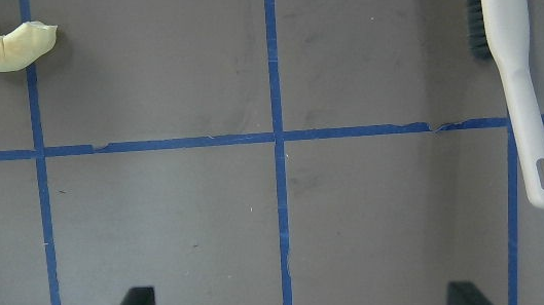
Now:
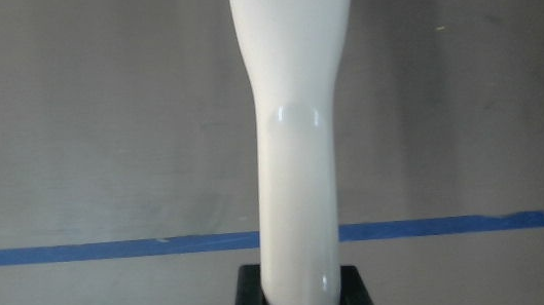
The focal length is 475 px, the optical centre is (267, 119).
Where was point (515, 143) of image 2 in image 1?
[411, 83]
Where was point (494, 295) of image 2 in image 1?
[398, 170]
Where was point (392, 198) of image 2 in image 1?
[342, 114]
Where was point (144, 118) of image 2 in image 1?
[202, 67]
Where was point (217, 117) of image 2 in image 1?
[244, 67]
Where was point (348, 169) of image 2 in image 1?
[317, 97]
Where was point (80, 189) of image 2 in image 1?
[164, 107]
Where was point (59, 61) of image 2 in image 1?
[154, 33]
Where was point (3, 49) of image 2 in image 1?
[121, 25]
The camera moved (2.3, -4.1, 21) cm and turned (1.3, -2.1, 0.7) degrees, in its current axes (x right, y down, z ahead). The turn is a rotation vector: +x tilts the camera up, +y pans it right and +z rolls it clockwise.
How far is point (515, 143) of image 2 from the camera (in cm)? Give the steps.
Match in image 1: (411, 83)
Lens distortion: small
Corrected for the turn = (411, 83) rotated by (-1.3, 2.1, -0.7) degrees = (430, 92)
Parallax in x = 430 − 515 = -85 px
Pixels from centre = 430 − 267 = 163 px
Depth = (focal length × move right − pixels from centre × move ahead) / parallax = (475 × 2.3 − 163 × 21) / (-85) = (1092.5 − 3423) / (-85) = -2330.5 / (-85) = 27.4 cm
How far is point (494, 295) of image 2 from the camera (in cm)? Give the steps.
Match in image 1: (398, 170)
Lens distortion: small
Corrected for the turn = (398, 170) rotated by (-1.3, 2.1, -0.7) degrees = (418, 180)
Parallax in y = 180 − 295 = -115 px
Pixels from centre = 180 − 119 = 61 px
Depth = (focal length × move down − pixels from centre × move ahead) / parallax = (475 × (-4.1) − 61 × 21) / (-115) = (-1947.5 − 1281) / (-115) = -3228.5 / (-115) = 28.1 cm
